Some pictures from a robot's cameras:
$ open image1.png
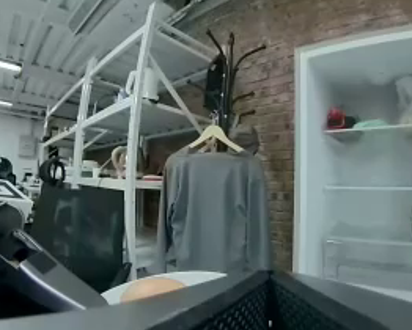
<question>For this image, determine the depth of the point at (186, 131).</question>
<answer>~189.5cm</answer>
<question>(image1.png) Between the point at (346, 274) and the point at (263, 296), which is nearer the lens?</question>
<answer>the point at (263, 296)</answer>
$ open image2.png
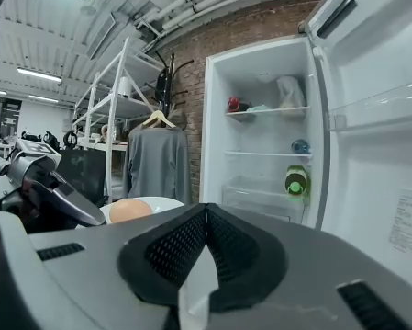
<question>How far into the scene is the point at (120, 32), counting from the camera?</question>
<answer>~120.6cm</answer>
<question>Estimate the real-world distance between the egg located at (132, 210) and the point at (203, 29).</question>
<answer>~187.2cm</answer>
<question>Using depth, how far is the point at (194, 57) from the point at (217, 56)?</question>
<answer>~101.7cm</answer>
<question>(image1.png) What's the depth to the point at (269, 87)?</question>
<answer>~142.4cm</answer>
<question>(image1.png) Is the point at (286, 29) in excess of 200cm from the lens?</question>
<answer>no</answer>
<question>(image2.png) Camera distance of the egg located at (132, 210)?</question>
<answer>~16.0cm</answer>
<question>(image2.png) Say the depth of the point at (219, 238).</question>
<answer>~9.7cm</answer>
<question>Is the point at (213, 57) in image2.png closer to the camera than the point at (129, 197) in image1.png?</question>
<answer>yes</answer>
